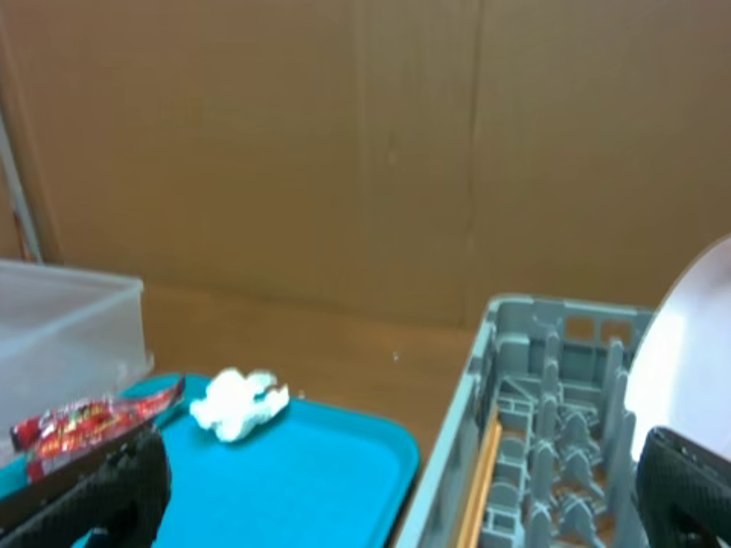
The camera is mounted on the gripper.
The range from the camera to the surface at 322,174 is 66.4 centimeters.
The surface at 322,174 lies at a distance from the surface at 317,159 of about 2.1 centimeters.
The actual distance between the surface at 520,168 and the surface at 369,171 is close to 18.9 centimeters.
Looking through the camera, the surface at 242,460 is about 41.8 centimeters away.
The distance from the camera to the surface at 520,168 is 55.9 centimeters.
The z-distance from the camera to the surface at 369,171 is 63.4 centimeters.
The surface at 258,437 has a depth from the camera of 44.7 centimeters.
